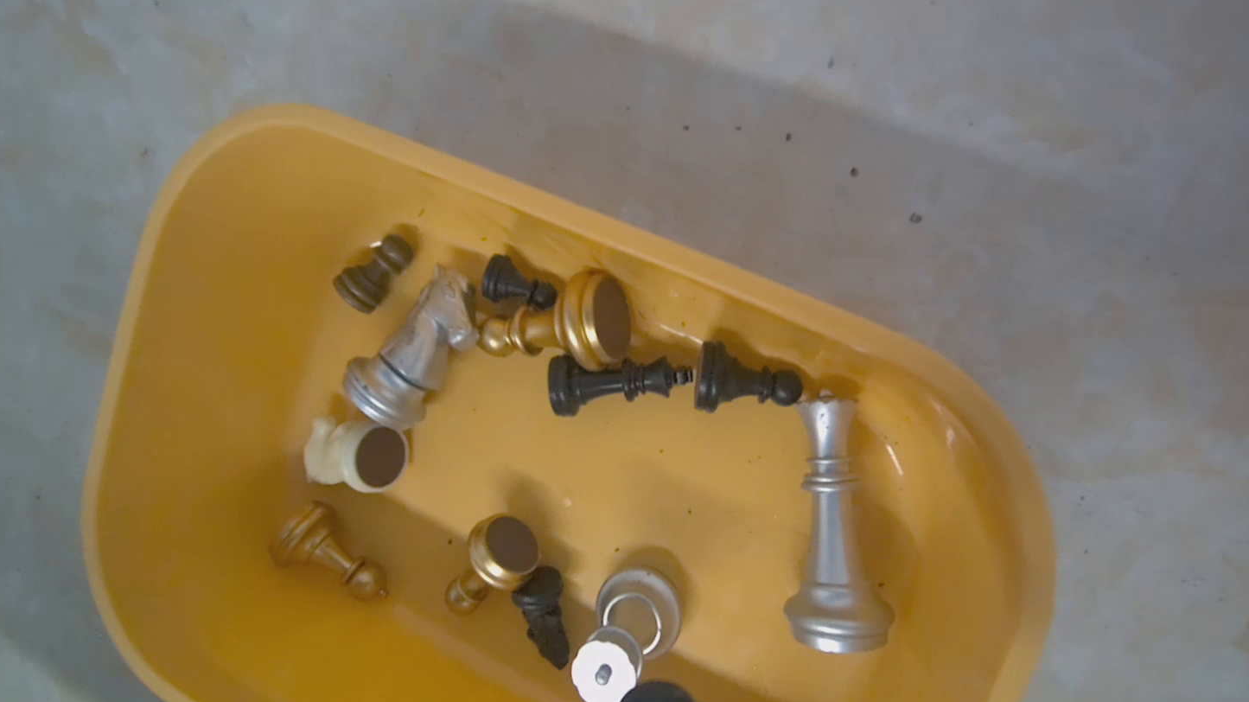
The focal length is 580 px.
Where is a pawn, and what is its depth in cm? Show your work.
Position in the image: (729, 382)
Endpoints: (697, 374), (802, 391)
Size in pixels = √((802 − 697)² + (391 − 374)²) = 106 px
Physical size ≈ 3.3 cm
Distance = focal length × physical size ÷ size in pixels = 580 × 3.3 ÷ 106 = 18.1 cm
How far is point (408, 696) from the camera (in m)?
0.194
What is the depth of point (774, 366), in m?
0.190
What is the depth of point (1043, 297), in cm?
17.6
